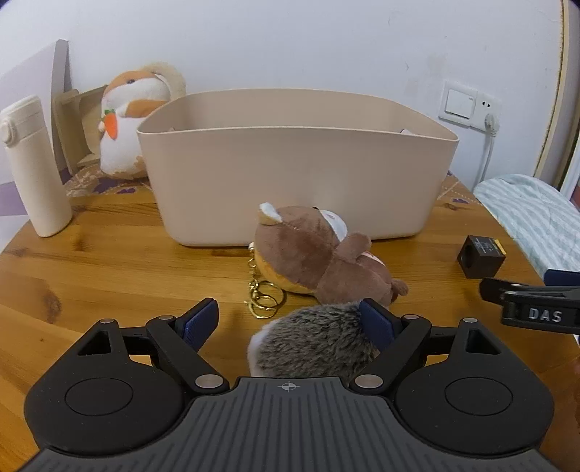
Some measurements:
Euclidean distance the spot at (289, 182) to the spot at (187, 65) (cm): 39
distance camera to the spot at (83, 233) (cm): 26
the spot at (187, 65) depth (from camera) (cm): 40
the spot at (393, 244) distance to camera (cm): 27
more remote of the spot at (317, 72) and the spot at (185, 151): spot at (317, 72)
direct distance the spot at (317, 72)–the spot at (487, 108) (cm): 39
range to the spot at (487, 108) (cm): 43
